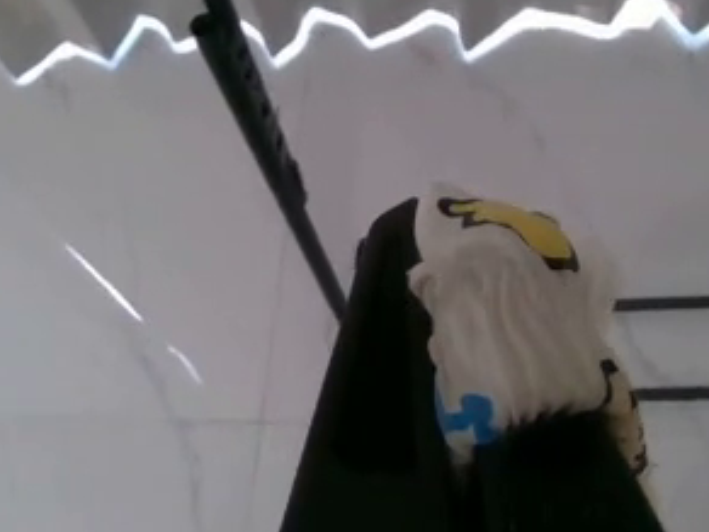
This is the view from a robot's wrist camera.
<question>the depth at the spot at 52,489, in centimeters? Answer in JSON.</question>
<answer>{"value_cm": 122.6}</answer>
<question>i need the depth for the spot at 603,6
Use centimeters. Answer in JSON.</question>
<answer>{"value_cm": 139.6}</answer>
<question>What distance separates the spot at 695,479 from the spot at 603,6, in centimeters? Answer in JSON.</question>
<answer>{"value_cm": 81.6}</answer>
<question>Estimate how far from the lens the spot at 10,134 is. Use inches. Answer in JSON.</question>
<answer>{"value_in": 60.0}</answer>
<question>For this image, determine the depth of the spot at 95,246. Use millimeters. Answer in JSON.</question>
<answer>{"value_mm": 1409}</answer>
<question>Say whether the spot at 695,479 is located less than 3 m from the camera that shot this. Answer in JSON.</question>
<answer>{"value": true}</answer>
